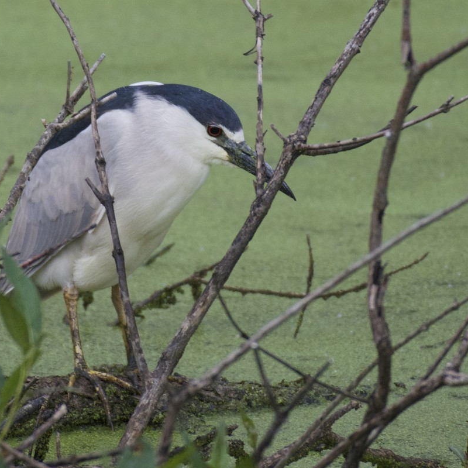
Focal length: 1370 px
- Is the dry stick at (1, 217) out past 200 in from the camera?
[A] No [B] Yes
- [A]
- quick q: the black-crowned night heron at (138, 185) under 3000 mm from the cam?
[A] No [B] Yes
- [B]
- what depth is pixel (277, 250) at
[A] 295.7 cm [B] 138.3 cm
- [A]
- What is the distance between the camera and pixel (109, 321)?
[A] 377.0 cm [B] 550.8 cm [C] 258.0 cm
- [C]
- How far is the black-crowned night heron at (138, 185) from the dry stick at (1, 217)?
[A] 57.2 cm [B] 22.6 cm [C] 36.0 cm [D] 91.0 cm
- [C]
